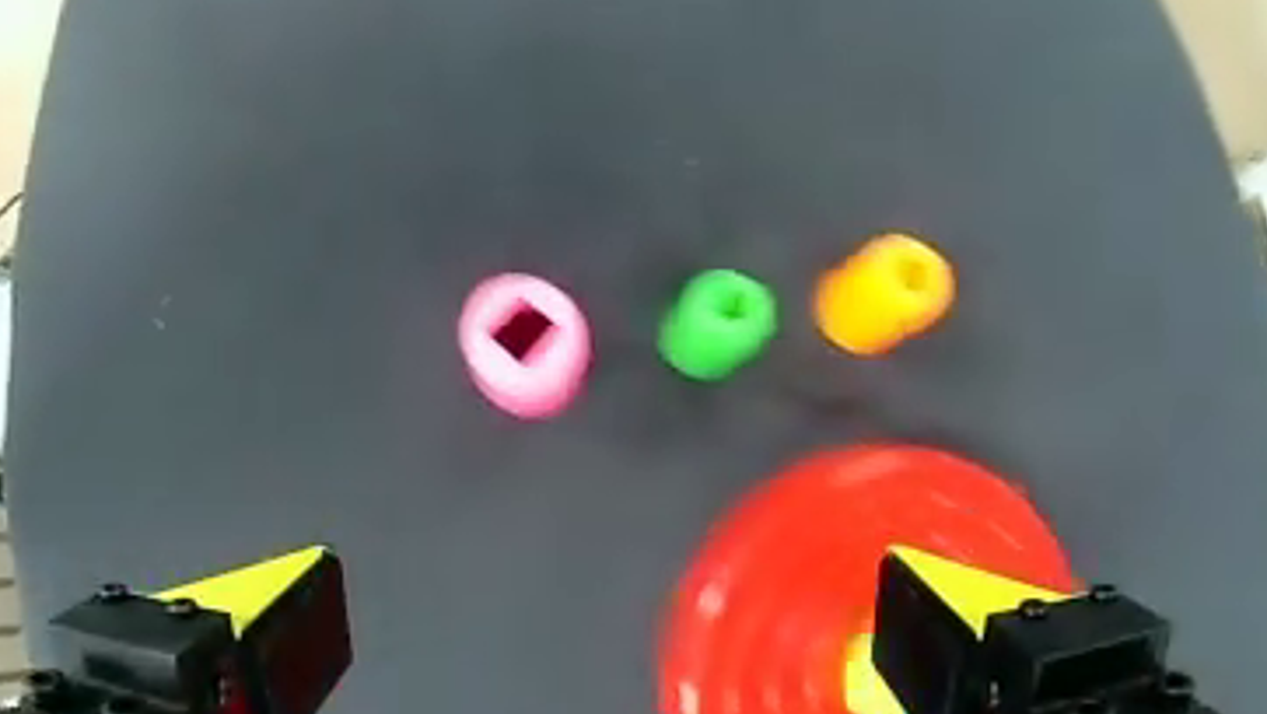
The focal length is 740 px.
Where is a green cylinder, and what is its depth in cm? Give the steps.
Location: (722, 323)
Endpoints: (682, 290), (751, 359)
Apparent span = √((751 - 682)² + (359 - 290)²) = 98 px
True span ≈ 3.1 cm
Distance from the camera = focal length · true span / apparent span = 740 · 3.1 / 98 = 23.4 cm
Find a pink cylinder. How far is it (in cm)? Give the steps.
Location: (526, 344)
Endpoints: (480, 387), (569, 298)
Apparent span = √((569 - 480)² + (387 - 298)²) = 126 px
True span ≈ 3.8 cm
Distance from the camera = focal length · true span / apparent span = 740 · 3.8 / 126 = 22.3 cm
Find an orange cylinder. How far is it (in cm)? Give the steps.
Location: (883, 292)
Endpoints: (854, 257), (914, 334)
Apparent span = √((914 - 854)² + (334 - 257)²) = 98 px
True span ≈ 3.5 cm
Distance from the camera = focal length · true span / apparent span = 740 · 3.5 / 98 = 26.4 cm
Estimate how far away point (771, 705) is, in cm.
22.0
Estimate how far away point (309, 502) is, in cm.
24.6
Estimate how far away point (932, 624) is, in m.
0.084
